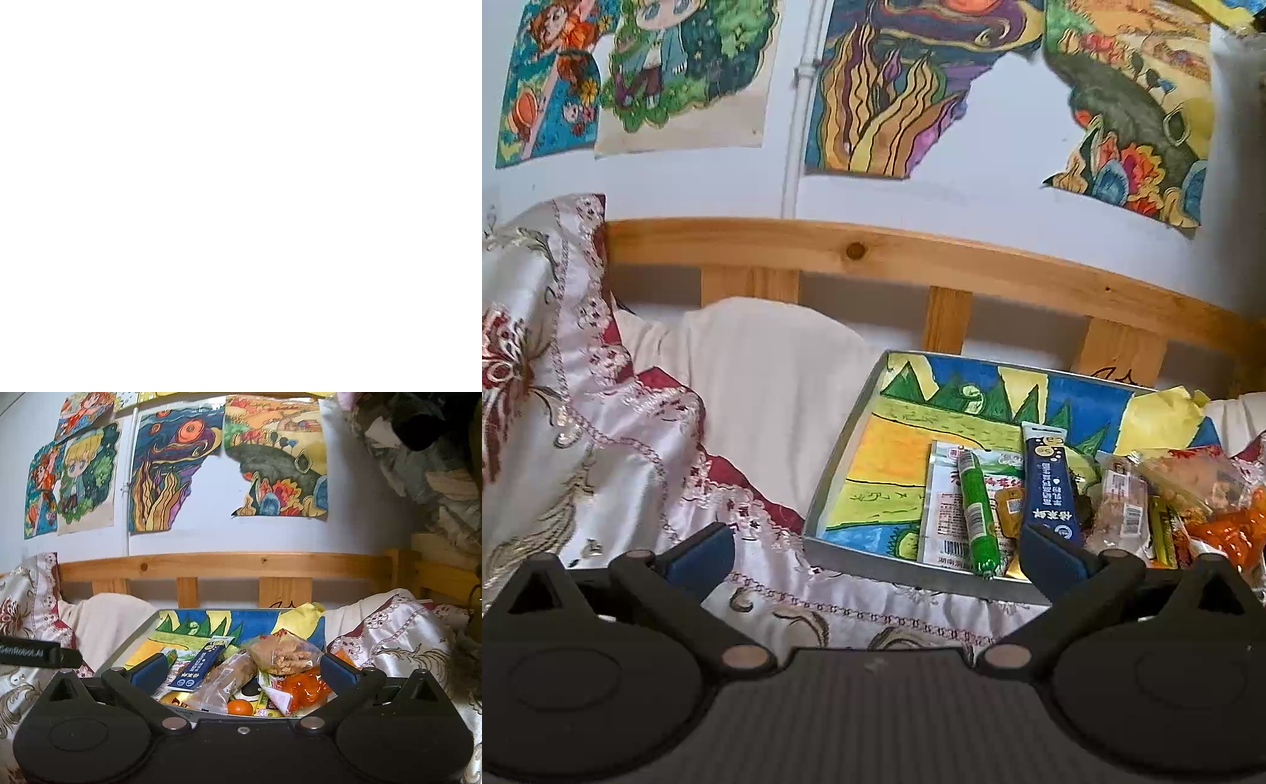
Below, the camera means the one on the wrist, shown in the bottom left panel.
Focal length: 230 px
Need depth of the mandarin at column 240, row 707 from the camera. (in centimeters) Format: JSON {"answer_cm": 24.2}
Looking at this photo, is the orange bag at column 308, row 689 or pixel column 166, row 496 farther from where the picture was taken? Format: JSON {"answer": "pixel column 166, row 496"}
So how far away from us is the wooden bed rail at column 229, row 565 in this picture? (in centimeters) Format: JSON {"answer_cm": 51.0}
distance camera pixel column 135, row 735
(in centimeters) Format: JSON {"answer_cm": 4.5}
